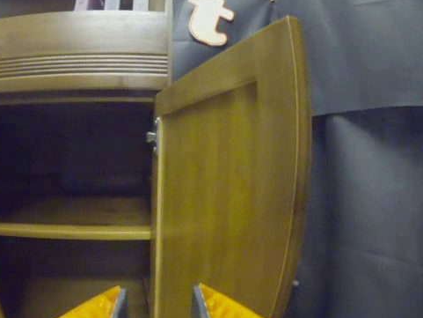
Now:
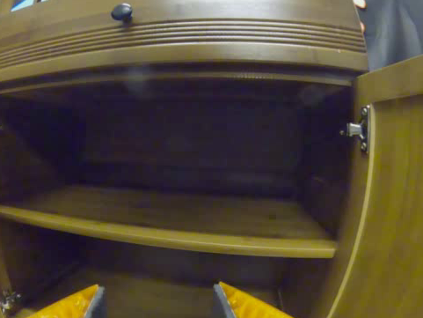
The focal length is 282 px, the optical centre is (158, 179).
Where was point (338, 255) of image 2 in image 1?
[152, 236]
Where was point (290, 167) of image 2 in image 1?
[133, 169]
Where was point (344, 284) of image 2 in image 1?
[158, 260]
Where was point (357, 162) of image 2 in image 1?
[154, 163]
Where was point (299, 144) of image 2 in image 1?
[140, 148]
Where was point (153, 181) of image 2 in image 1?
[17, 186]
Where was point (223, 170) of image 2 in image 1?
[75, 174]
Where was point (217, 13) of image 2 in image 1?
[52, 49]
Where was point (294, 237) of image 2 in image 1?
[120, 225]
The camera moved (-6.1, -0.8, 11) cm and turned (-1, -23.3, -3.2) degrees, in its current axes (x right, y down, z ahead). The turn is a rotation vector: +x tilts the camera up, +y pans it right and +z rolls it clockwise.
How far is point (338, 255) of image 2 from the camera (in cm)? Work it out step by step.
Match in image 1: (152, 236)
Lens distortion: too large to triangulate
Estimated depth ≈ 28.0 cm
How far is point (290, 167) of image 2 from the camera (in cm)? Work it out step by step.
Match in image 1: (133, 169)
Lens distortion: too large to triangulate
Estimated depth ≈ 56.1 cm
